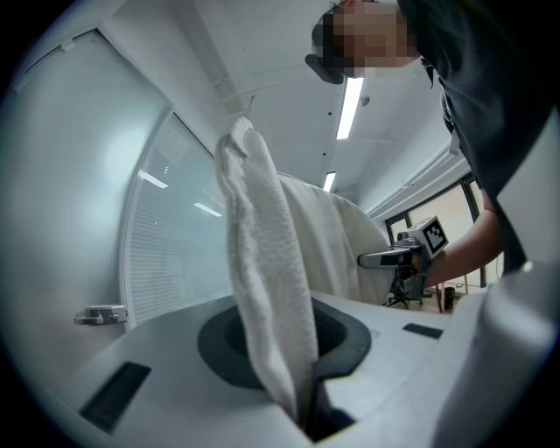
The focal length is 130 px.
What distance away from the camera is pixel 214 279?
1.157m

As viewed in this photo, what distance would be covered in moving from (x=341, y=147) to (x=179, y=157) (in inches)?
122.56

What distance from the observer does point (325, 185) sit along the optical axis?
3293 millimetres

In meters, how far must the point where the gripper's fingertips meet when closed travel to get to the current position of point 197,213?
1.248

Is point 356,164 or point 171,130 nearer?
point 171,130

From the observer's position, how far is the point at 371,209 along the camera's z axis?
3116 millimetres

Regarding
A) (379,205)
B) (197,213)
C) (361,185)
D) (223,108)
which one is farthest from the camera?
(361,185)

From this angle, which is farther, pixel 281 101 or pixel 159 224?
pixel 281 101

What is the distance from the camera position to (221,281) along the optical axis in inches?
49.33

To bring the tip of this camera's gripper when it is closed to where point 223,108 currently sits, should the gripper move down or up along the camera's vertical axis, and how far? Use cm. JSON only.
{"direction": "up", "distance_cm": 193.9}

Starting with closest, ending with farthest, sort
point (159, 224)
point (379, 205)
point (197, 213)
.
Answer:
point (159, 224)
point (197, 213)
point (379, 205)

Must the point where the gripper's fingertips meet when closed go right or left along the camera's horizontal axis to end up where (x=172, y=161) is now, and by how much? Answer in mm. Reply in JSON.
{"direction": "left", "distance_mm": 873}

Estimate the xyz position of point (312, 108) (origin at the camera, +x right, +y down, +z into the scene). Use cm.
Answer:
(57.0, -204.7, 187.5)

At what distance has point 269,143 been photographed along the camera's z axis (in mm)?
2616

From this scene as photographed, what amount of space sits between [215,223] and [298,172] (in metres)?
3.028

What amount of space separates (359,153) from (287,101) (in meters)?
2.148

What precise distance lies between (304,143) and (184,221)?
2843 millimetres

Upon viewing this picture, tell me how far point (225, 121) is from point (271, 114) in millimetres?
823

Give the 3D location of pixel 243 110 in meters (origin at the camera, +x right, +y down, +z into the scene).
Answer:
(-0.627, -1.921, 1.788)

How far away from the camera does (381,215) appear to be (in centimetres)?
313.8

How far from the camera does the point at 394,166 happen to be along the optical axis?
2.288 m

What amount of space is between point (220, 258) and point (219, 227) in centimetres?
33.8

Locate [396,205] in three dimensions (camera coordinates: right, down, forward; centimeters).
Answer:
(276.6, -44.5, 253.8)

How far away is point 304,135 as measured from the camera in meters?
2.461

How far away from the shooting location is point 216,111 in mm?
1445

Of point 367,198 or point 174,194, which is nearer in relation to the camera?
point 174,194

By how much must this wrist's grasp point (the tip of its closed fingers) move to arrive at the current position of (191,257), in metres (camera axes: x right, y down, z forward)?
(-0.732, 0.221, 0.822)
